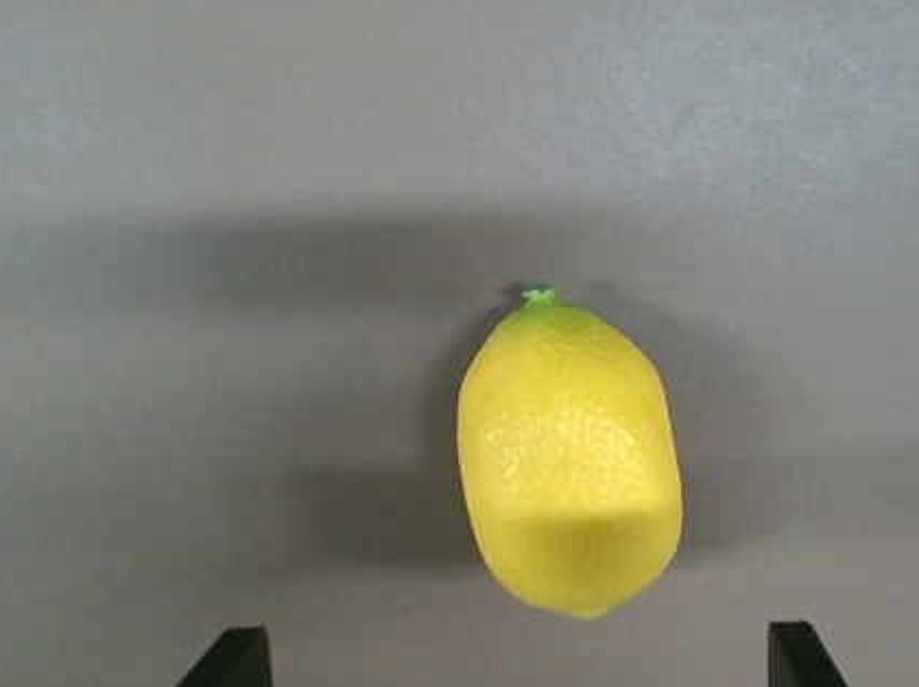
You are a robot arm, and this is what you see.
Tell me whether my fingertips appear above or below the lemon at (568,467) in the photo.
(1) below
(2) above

(1) below

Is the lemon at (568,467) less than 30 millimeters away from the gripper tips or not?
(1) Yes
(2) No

(2) No

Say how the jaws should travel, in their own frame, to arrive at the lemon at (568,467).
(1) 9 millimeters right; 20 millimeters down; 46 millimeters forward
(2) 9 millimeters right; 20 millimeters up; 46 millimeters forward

(2) 9 millimeters right; 20 millimeters up; 46 millimeters forward

